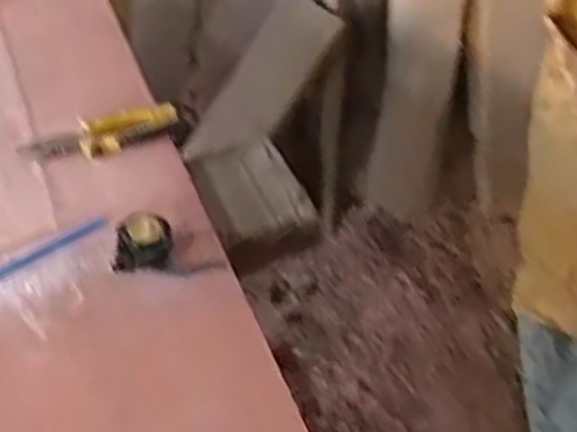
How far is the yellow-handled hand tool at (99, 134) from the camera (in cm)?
100.7
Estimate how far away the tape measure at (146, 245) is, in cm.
86.9
